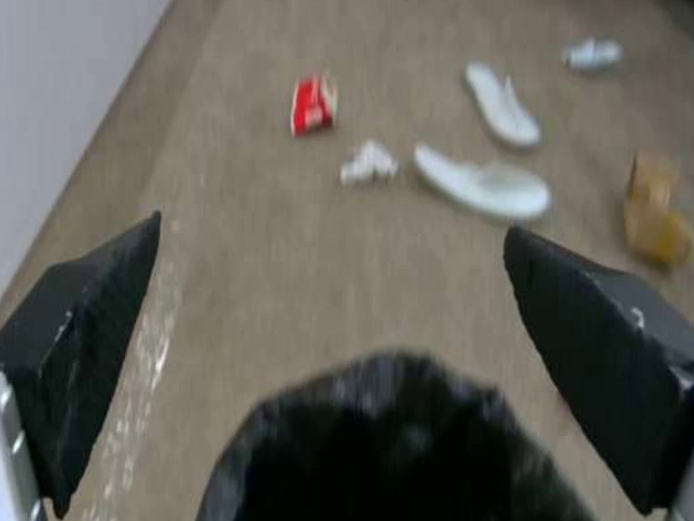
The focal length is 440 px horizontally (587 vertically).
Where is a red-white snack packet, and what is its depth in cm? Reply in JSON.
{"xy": [315, 98], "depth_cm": 96.8}
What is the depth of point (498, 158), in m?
0.935
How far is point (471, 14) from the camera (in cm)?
133.2
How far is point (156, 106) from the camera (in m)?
1.001
